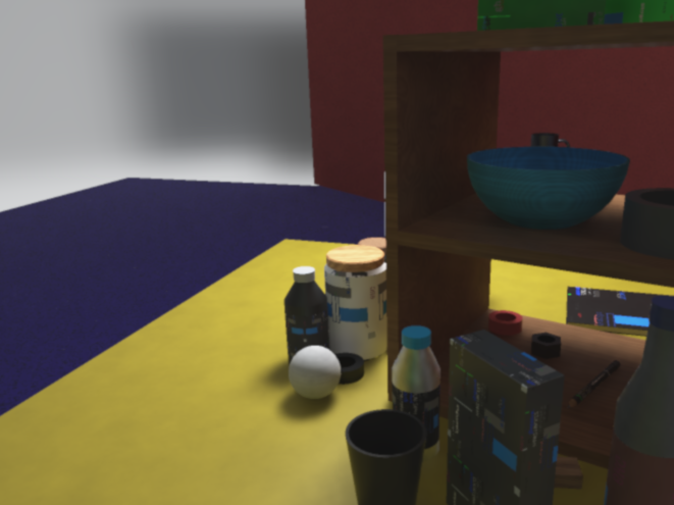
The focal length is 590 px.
The distance from the camera to the nut at x=546, y=345 is 0.795 metres.
The range from the camera to the book at x=635, y=314 is 0.937 metres.
The camera is separated from the bowl at x=547, y=189 by 0.598 metres.
Straight-line distance, the bowl at x=547, y=189 to the nut at x=546, y=345: 0.283 metres.
The camera sees the spot at pixel x=88, y=346 at a depth of 2.593 metres.
Seen from the camera, the spot at pixel x=281, y=348 lies at a depth of 0.903 metres.
Relative to the camera, the spot at pixel x=456, y=345 sits at a depth of 0.508 metres.
